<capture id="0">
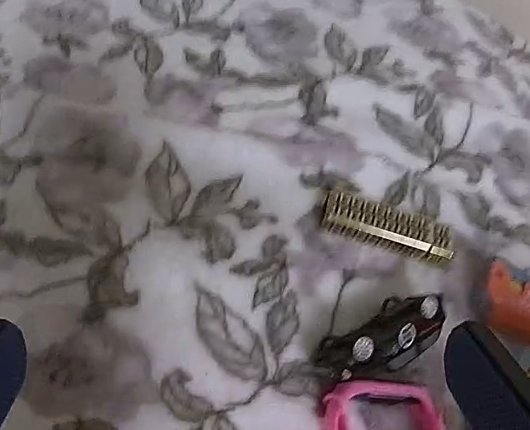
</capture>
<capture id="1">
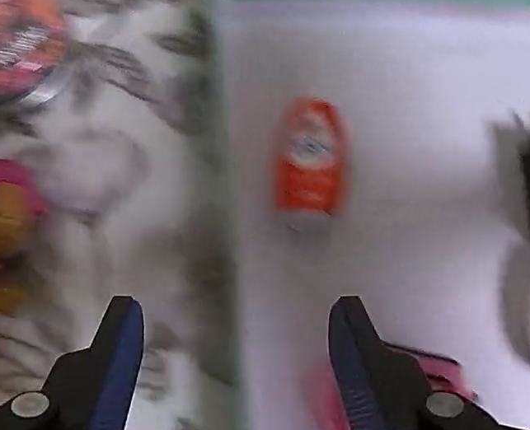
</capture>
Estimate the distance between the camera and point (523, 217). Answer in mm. 224
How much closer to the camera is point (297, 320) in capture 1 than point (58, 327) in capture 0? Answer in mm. 32
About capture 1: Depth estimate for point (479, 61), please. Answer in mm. 255
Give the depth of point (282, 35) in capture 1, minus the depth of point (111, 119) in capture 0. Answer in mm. -53
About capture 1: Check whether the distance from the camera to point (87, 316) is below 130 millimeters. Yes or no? No
